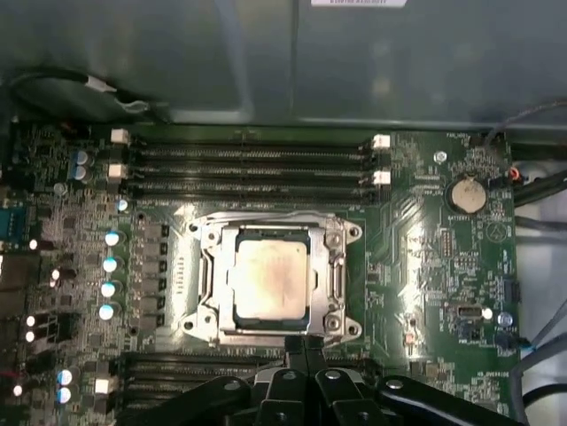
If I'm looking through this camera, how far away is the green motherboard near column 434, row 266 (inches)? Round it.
Roughly 8 inches

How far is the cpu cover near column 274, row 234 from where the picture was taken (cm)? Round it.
Roughly 20 centimetres

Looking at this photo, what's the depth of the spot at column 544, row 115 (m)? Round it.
Roughly 0.19 metres

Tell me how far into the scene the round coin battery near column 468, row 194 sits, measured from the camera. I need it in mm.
Roughly 202 millimetres

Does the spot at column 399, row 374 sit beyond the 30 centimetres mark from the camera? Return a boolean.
False

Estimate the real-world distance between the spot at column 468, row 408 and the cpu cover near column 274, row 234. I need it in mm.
Roughly 130 millimetres

